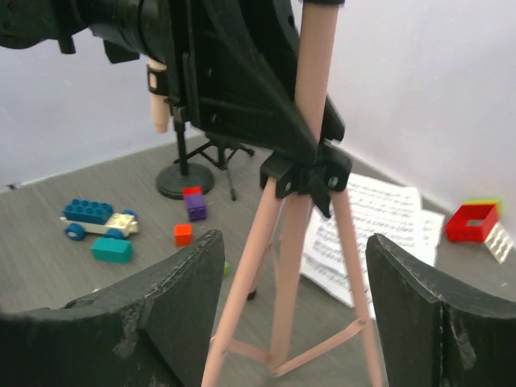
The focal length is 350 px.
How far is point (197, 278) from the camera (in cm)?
11.0
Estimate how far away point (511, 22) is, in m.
0.551
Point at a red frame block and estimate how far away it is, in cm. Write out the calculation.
Position in the image: (470, 225)
Opposite edges: (447, 223), (497, 223)
Span in pixels = 497 − 447 = 50 px
Real span ≈ 8.6 cm
Depth = focal length × real span ÷ span in pixels = 350 × 8.6 ÷ 50 = 60.2 cm
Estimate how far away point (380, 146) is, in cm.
81.7
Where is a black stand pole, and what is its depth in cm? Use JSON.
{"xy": [188, 175], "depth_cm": 68.9}
